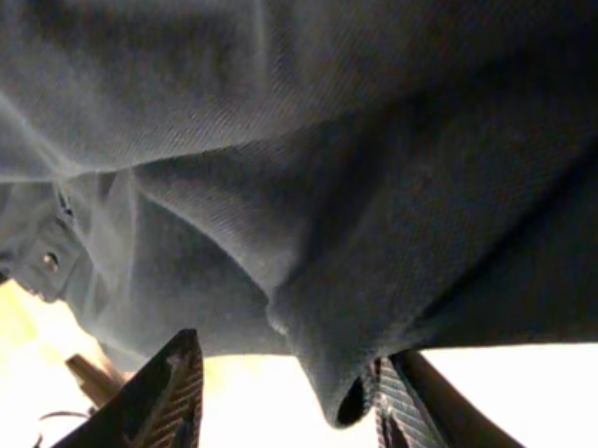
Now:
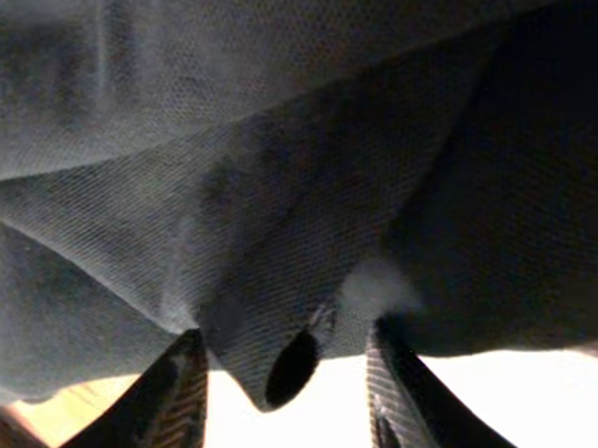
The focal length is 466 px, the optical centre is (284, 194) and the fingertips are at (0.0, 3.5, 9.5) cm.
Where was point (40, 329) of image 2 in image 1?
[174, 304]
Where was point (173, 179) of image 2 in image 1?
[315, 162]
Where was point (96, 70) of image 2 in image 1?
[255, 53]
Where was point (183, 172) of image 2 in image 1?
[325, 155]
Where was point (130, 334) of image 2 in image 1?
[254, 316]
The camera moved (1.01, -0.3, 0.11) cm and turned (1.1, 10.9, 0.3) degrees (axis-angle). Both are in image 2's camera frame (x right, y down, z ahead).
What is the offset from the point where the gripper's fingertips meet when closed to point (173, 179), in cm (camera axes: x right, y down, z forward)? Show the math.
Match in image 1: (315, 162)
Lens distortion: small
Corrected for the turn = (315, 162) rotated by (-1.1, -10.9, -0.3) degrees = (226, 171)
Disparity in x = 226 − 173 = 53 px
Pixels from centre = 226 − 284 = -58 px
Depth = (focal length × move right − pixels from centre × move ahead) / disparity = (466 × 1.01 − (-58) × 0.11) / 53 = (470.66 − (-6.38)) / 53 = 477.04 / 53 = 9.0 cm
Right of the camera = (x − centre x) × depth / focal length = (173 − 284) × 9.0 / 466 = -2.1 cm
Down from the camera = (y − centre y) × depth / focal length = (179 − 194) × 9.0 / 466 = -0.3 cm
Offset = (right, down, depth) − fingertips = (-2.1, -0.3, 9.0) − (0.0, 3.5, 9.5) = (-2.1, -3.8, -0.5) cm
Is that point where the fingertips would close? no
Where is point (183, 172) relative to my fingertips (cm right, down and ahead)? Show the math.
Match in image 1: (325, 155)
Lens distortion: small
Corrected for the turn = (325, 155) rotated by (-1.1, -10.9, -0.3) degrees = (236, 164)
Disparity in x = 236 − 183 = 53 px
Pixels from centre = 236 − 284 = -48 px
Depth = (focal length × move right − pixels from centre × move ahead) / disparity = (466 × 1.01 − (-48) × 0.11) / 53 = (470.66 − (-5.28)) / 53 = 475.94 / 53 = 9.0 cm
Right of the camera = (x − centre x) × depth / focal length = (183 − 284) × 9.0 / 466 = -2.0 cm
Down from the camera = (y − centre y) × depth / focal length = (172 − 194) × 9.0 / 466 = -0.4 cm
Offset = (right, down, depth) − fingertips = (-2.0, -0.4, 9.0) − (0.0, 3.5, 9.5) = (-2.0, -3.9, -0.5) cm
Is that point where the fingertips would close? no
